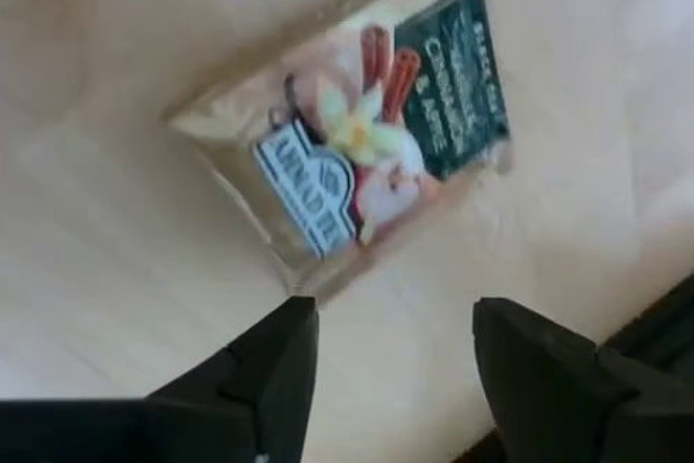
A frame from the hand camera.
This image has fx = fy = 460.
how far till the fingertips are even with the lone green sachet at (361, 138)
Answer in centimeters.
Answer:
2.6 cm.
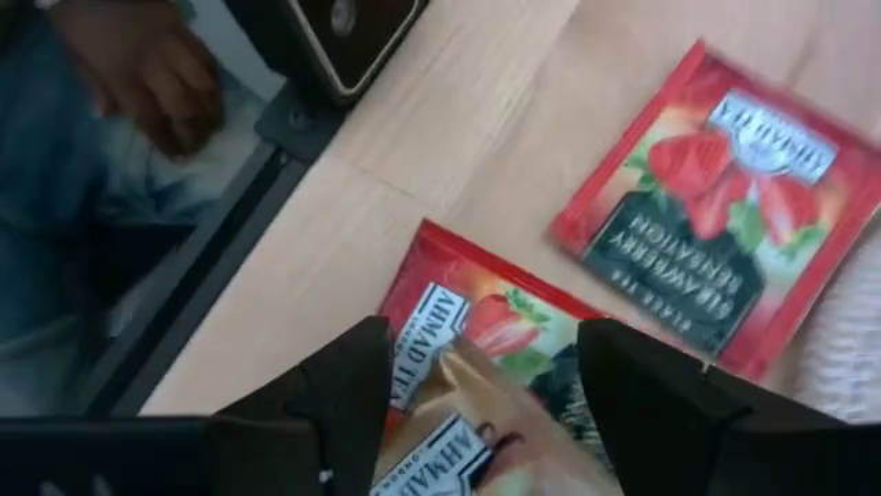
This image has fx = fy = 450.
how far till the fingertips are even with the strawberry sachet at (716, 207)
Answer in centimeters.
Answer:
1.8 cm.
